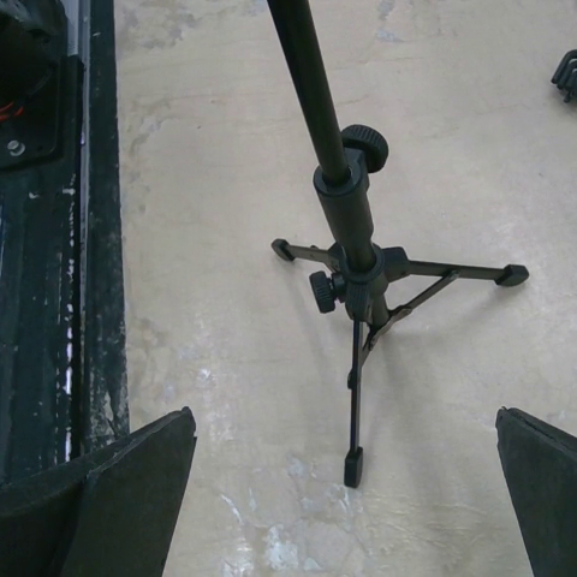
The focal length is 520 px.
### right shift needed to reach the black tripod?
yes

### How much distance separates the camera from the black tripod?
Somewhere near 247 mm.

